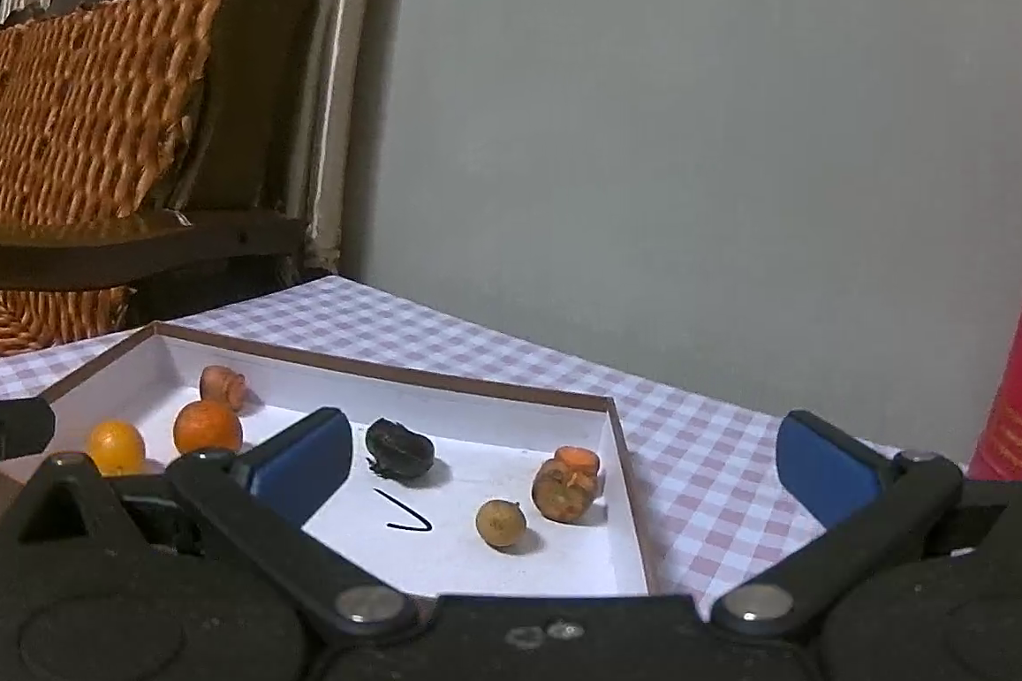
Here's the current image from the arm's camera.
(1) Is the brown nut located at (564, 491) narrow enough for a 80 mm grip?
[A] Yes
[B] No
Solution: [A]
(2) Which side is the dark fruit located at (403, 455) on compared to the brown nut in the image, right or left?
[A] right
[B] left
Solution: [B]
